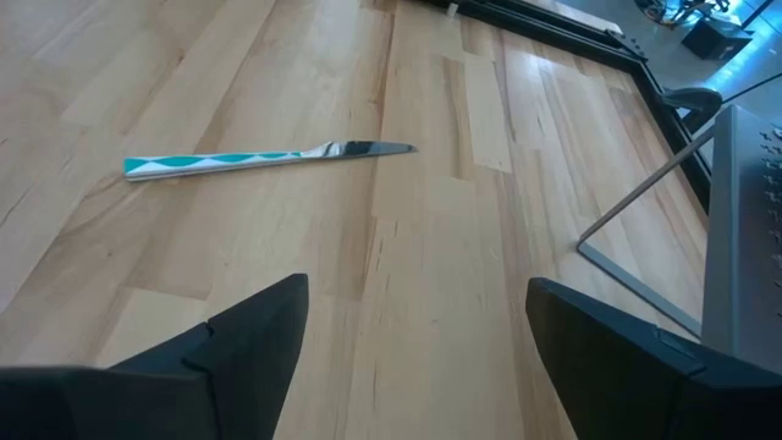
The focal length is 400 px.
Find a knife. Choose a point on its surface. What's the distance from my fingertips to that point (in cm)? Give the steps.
Where the fingertips would meet: pixel (426, 290), depth ≈ 10.9 cm
Knife: pixel (264, 159), depth ≈ 29.9 cm
Forward = object depth - fingertip depth = 29.9 - 10.9 = 19.0 cm
Right of the fingertips ≈ -10.3 cm
Down from the fingertips ≈ -6.6 cm
Total distance = sqrt(forward^2 + right^2 + down^2) = sqrt(19.0^2 + (-10.3)^2 + (-6.6)^2) = 22.6 cm
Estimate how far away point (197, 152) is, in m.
0.294
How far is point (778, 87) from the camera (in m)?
3.476
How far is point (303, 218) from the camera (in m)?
0.287
